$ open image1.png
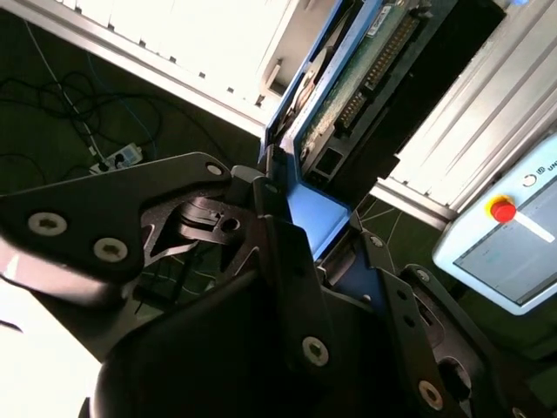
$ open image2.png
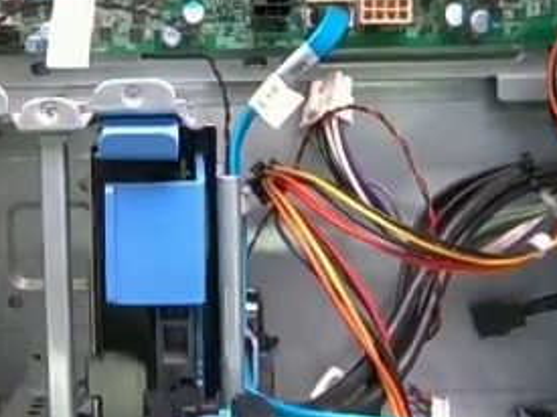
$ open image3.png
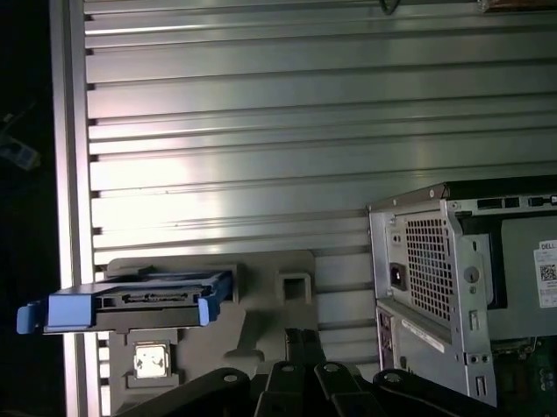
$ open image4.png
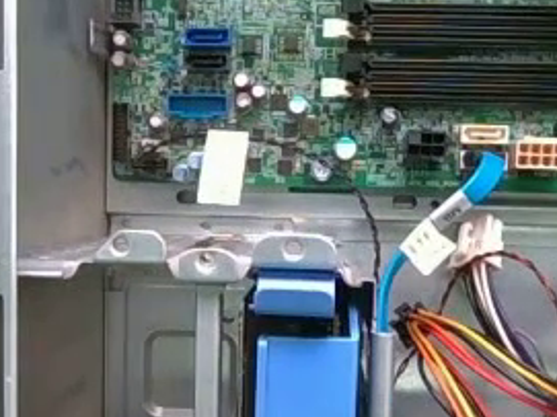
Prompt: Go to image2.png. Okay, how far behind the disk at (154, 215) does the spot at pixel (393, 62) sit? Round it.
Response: approximately 15 cm

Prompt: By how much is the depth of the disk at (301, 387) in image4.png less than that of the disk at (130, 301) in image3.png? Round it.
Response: 5 cm

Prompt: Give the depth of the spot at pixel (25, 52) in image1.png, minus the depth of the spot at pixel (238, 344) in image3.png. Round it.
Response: 86 cm

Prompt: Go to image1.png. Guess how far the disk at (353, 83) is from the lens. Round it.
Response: approximately 12 cm

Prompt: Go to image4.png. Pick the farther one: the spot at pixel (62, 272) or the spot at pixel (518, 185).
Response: the spot at pixel (518, 185)

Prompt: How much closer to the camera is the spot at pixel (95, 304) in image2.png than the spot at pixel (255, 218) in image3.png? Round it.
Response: 20 cm

